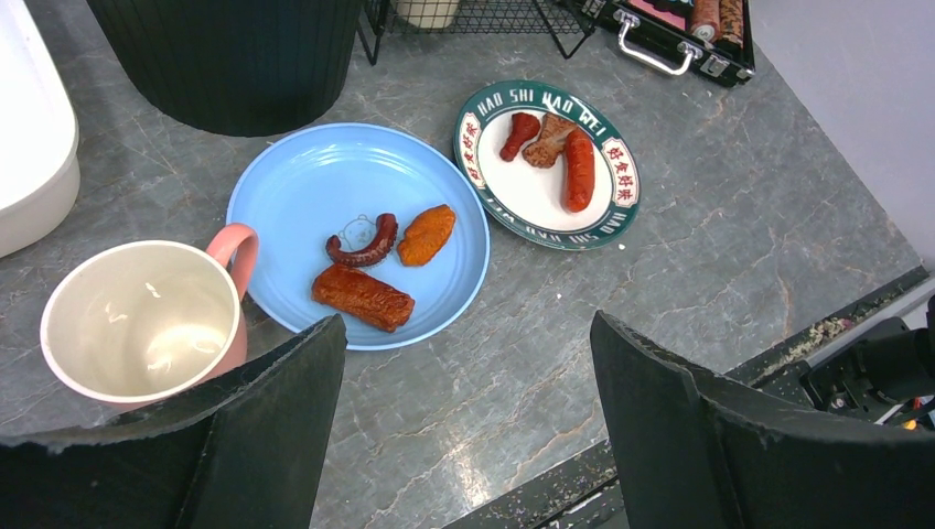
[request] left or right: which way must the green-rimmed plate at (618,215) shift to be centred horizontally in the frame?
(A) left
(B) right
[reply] A
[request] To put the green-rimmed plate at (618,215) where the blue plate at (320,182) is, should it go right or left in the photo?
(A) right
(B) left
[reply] B
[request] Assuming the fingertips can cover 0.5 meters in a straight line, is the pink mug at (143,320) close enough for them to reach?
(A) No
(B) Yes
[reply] B
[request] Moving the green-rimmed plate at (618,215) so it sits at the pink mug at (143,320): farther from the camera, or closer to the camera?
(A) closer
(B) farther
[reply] A
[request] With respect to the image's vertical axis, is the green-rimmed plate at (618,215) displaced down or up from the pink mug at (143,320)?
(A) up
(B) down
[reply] A
